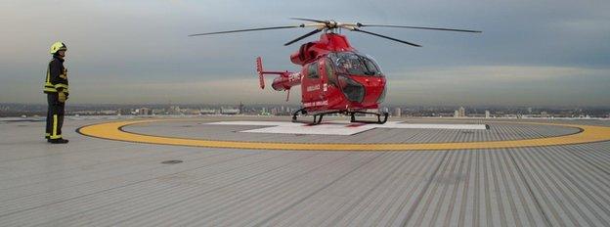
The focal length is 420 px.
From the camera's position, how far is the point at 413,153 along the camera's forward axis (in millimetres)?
7039

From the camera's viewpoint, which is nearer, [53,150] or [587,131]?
[53,150]

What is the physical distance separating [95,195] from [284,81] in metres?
15.6

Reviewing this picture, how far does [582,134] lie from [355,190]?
9939 millimetres

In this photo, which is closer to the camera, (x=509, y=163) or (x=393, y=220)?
(x=393, y=220)

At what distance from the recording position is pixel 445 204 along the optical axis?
11.8ft

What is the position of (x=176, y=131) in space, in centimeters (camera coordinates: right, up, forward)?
(-370, -52, 1223)

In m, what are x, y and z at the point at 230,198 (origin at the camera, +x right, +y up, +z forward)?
(-0.67, -0.75, 3.79)

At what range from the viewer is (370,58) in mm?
14461

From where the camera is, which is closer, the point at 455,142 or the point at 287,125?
the point at 455,142

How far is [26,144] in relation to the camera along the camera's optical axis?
8297mm

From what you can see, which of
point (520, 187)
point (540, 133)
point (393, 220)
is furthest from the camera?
point (540, 133)

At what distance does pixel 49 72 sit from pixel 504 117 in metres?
24.4

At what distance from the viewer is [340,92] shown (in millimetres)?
13789

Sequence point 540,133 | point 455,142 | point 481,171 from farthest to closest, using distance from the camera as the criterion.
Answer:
point 540,133 > point 455,142 > point 481,171

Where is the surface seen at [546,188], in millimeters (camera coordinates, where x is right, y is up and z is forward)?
(2397, -741, 4211)

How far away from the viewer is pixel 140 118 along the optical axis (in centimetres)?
2231

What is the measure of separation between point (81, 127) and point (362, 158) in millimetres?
10778

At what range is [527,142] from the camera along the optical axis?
8.89 m

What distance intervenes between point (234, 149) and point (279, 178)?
9.98 ft

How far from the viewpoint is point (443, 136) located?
10578mm

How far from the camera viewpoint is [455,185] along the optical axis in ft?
14.2

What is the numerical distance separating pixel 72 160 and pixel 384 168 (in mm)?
4333
